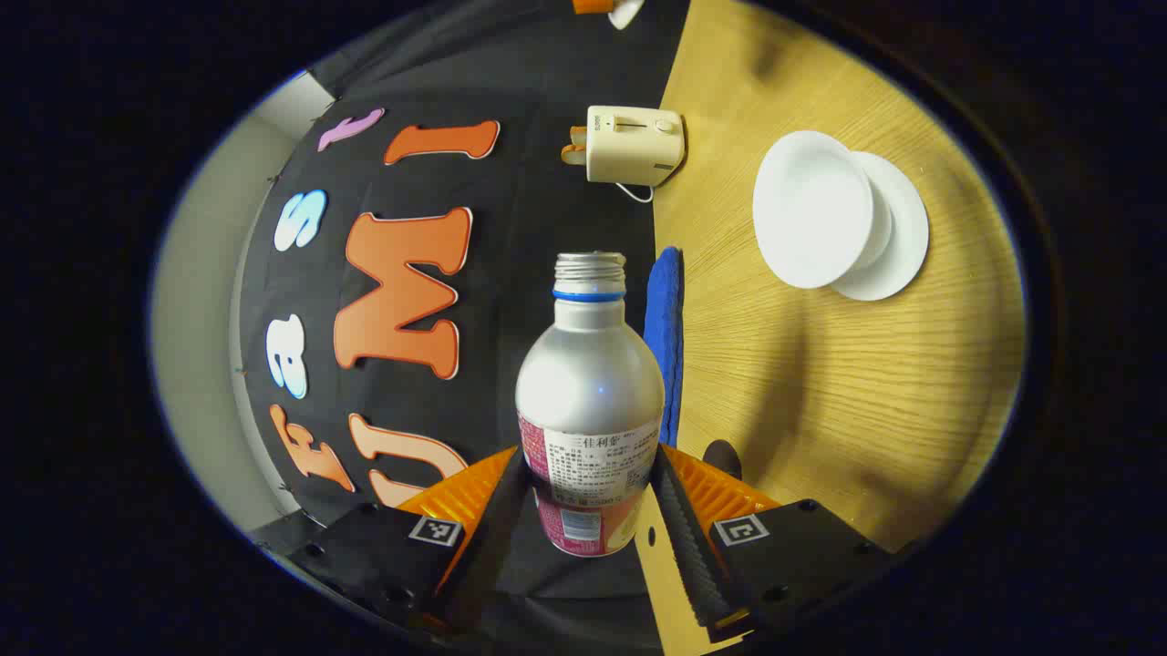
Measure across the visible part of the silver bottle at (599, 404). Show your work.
Real span ~ 5.5 cm
Edges: (515, 404), (662, 404)
Span in the image = 662 - 515 = 147 px
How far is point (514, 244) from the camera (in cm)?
52.3
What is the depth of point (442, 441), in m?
0.50
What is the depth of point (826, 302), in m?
0.14
